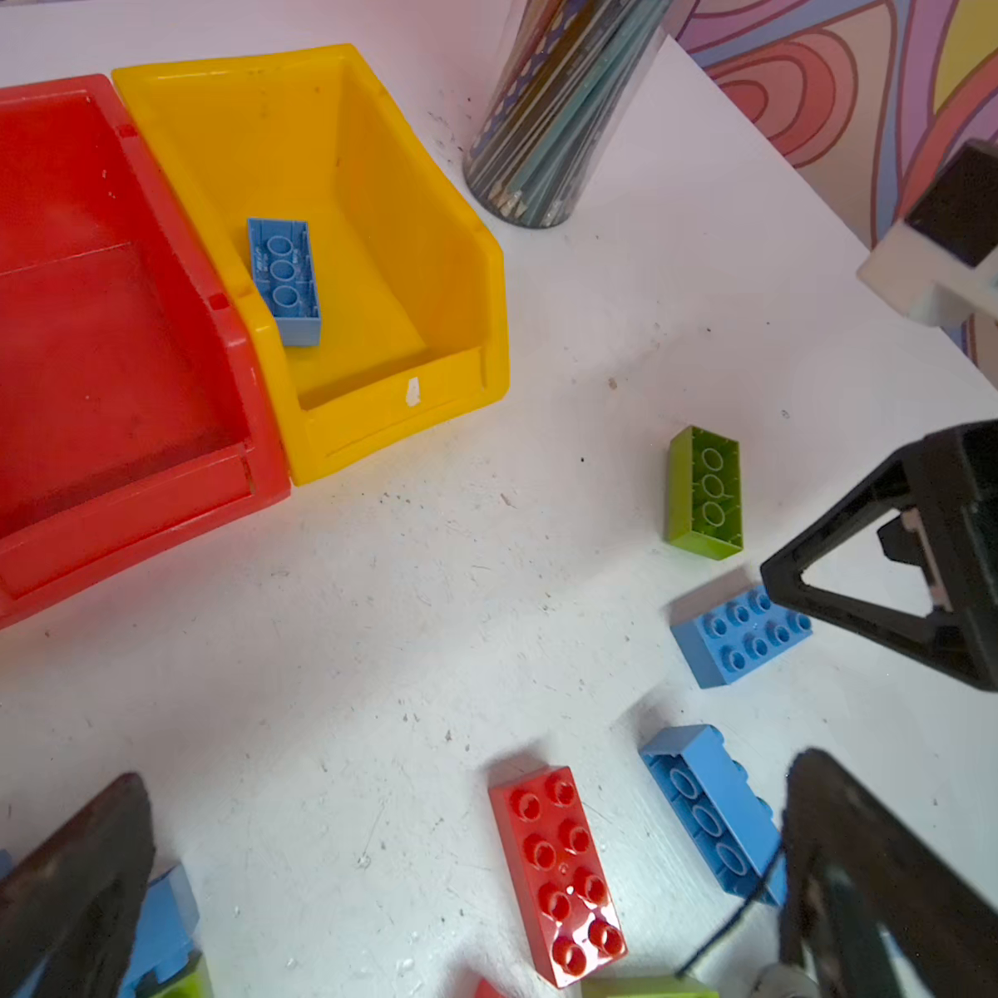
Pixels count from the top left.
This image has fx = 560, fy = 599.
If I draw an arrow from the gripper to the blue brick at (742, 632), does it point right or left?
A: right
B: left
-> A: right
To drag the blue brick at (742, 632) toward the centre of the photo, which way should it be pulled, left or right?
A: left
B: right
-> A: left
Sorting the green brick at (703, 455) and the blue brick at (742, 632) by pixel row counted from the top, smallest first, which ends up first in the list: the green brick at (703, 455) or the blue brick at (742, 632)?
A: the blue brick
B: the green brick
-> B: the green brick
